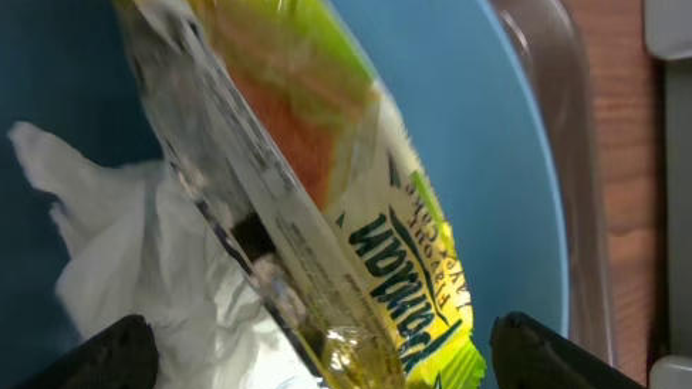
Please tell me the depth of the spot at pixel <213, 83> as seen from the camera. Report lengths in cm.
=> It's 8.7 centimetres away.
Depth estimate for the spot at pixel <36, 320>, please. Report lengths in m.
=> It's roughly 0.103 metres from the lens.
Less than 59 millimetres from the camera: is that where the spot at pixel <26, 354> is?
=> nope
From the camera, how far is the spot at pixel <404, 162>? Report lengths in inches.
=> I'd estimate 4.3 inches.
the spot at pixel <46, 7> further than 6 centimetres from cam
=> yep
